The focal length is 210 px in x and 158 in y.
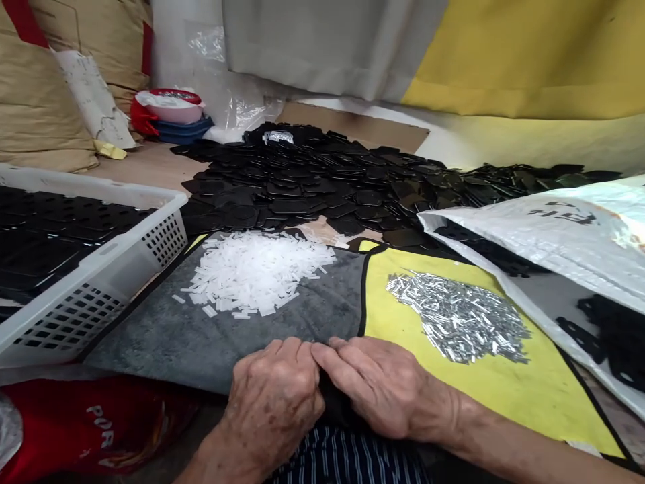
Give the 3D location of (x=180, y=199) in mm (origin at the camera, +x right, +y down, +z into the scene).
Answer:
(-196, -78, 266)

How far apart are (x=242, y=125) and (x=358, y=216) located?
59.9 centimetres

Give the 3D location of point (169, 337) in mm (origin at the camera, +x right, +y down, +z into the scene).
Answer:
(-179, 150, 228)

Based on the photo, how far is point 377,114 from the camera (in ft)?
2.270

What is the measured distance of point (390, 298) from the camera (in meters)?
0.331

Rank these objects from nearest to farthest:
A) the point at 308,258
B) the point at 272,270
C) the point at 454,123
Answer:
the point at 272,270 < the point at 308,258 < the point at 454,123

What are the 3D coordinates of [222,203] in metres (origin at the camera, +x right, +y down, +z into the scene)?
(-0.210, -0.108, 0.417)

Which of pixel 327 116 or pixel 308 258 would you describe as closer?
pixel 308 258

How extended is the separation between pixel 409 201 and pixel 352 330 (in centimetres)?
41.1

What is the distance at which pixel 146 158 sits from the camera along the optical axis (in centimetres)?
55.8

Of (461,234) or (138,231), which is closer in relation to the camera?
(138,231)

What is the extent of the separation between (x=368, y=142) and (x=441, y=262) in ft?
2.144

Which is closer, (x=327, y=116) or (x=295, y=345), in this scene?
(x=295, y=345)

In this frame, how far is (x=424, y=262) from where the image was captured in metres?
0.399

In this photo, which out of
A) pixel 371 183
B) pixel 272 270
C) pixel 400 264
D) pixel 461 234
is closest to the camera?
pixel 272 270

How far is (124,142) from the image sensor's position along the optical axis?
1.772ft

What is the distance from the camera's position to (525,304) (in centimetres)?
36.7

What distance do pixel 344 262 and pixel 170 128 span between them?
0.774 meters

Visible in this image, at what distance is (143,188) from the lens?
271mm

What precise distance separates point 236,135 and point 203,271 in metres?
0.670

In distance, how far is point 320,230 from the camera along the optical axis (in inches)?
17.36

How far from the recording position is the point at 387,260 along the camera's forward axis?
1.285 feet

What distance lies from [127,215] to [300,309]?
0.308 m
